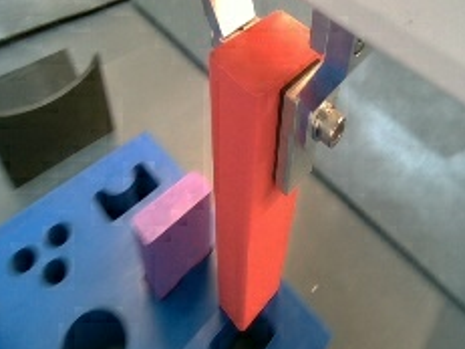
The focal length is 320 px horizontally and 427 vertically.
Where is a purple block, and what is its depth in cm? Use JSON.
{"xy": [174, 233], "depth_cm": 20.4}
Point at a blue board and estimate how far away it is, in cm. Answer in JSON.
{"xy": [69, 285], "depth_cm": 22.8}
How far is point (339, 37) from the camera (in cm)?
9.3
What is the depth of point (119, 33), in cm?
50.5
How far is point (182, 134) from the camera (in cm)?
39.5
